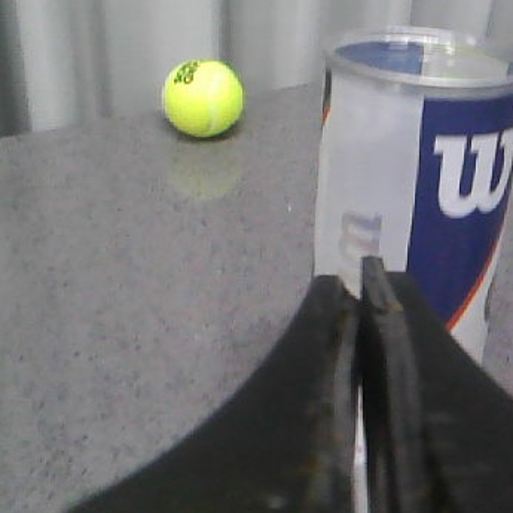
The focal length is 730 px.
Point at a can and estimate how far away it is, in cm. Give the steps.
Location: (423, 191)
Edge pixels: (319, 173), (507, 202)
Size in pixels = sqrt((507 - 319)^2 + (202 - 173)^2) = 190 px
Actual size ≈ 6.8 cm
Depth = focal length * actual size / size in pixels = 730 * 6.8 / 190 = 26.1 cm
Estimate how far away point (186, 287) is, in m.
0.429
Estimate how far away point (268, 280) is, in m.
0.437
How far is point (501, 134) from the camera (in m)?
0.242
